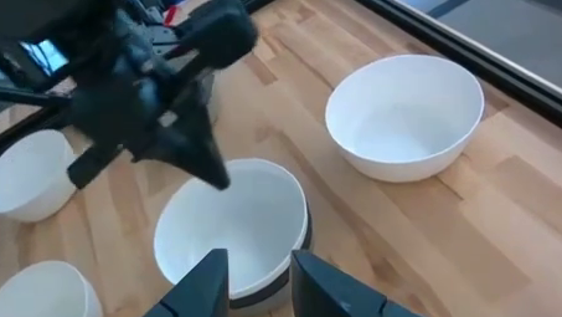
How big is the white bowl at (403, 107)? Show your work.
Actual size: about 16.0 cm
Edges: (353, 165), (455, 63)
Size in the image = sqrt((455 - 353)^2 + (165 - 63)^2) = 144 px
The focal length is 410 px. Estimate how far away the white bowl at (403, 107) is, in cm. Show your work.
Distance = focal length * actual size / size in the image = 410 * 16.0 / 144 = 45.6 cm
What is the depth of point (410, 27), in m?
0.577
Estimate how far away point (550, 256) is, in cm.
35.8
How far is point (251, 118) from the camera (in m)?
0.598
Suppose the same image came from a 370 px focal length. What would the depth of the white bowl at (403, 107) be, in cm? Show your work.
Distance = focal length * actual size / size in the image = 370 * 16.0 / 144 = 41.1 cm
